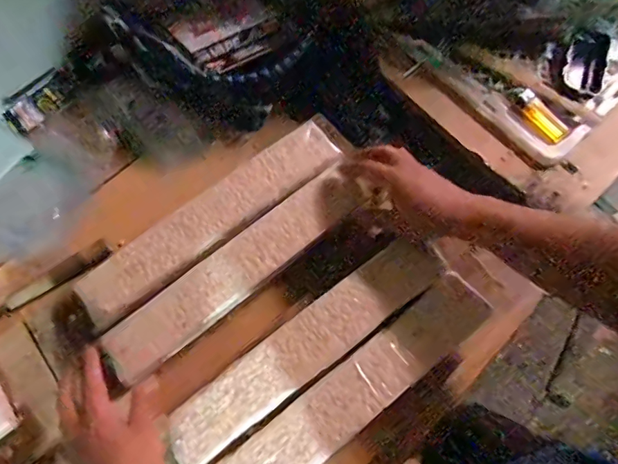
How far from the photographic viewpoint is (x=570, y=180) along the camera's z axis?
24.15 inches

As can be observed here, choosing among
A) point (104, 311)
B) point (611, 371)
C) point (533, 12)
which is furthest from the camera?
point (533, 12)

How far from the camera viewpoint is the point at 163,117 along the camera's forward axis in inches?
25.67

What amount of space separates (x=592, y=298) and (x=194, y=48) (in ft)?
1.813

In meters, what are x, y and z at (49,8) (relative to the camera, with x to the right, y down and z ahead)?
(-0.344, -0.296, 0.578)

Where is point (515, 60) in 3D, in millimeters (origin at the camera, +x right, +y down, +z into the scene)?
(293, -245, 660)

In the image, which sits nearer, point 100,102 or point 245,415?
point 245,415

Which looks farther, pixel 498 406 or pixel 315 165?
pixel 315 165

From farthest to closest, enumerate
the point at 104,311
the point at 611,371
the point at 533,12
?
the point at 533,12
the point at 104,311
the point at 611,371

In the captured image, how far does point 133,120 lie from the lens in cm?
64.7

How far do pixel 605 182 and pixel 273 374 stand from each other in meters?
0.509

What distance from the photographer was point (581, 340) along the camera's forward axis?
46.0 cm

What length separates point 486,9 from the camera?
0.626m

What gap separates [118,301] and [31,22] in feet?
1.289

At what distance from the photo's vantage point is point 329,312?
0.517m

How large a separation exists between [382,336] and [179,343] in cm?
23.2

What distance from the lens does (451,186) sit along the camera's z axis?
0.503m

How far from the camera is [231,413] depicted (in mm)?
483

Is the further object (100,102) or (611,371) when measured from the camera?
(100,102)

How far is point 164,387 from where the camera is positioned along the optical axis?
19.54 inches

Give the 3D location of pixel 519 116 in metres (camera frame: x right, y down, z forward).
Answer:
(0.285, -0.157, 0.629)

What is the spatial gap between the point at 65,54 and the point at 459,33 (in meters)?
0.556

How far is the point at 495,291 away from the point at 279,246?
0.248m
